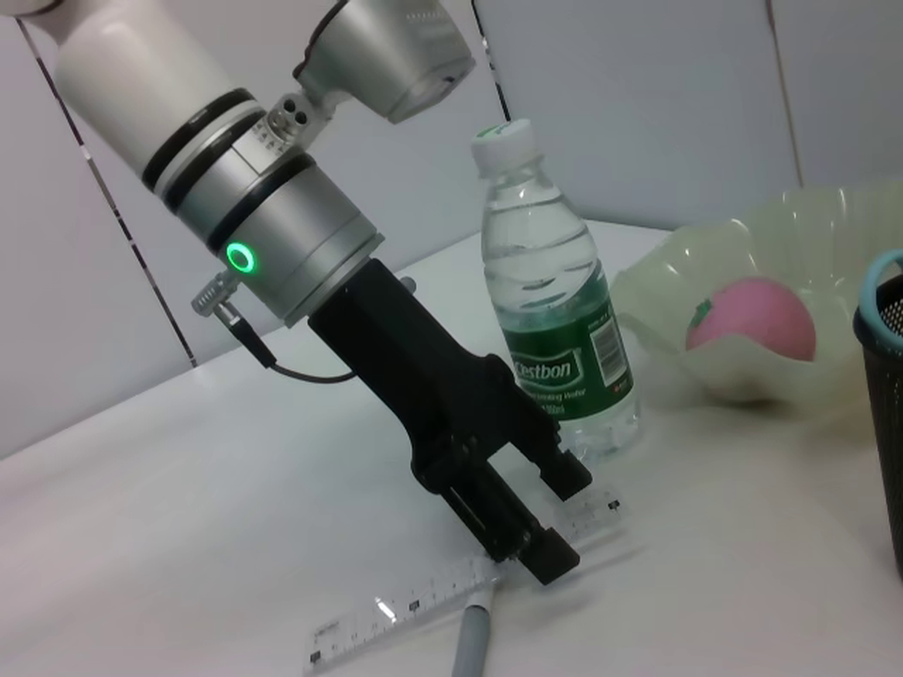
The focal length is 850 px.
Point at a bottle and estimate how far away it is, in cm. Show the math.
Position in the image: (550, 296)
Edge pixels: (498, 127), (600, 456)
Span in pixels = sqrt((600 - 498)^2 + (456 - 127)^2) = 344 px
Physical span: about 17.9 cm
Depth = focal length * physical span / span in pixels = 850 * 17.9 / 344 = 44.2 cm
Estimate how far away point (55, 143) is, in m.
0.74
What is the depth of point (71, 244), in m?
0.76
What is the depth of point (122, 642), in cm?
44.9
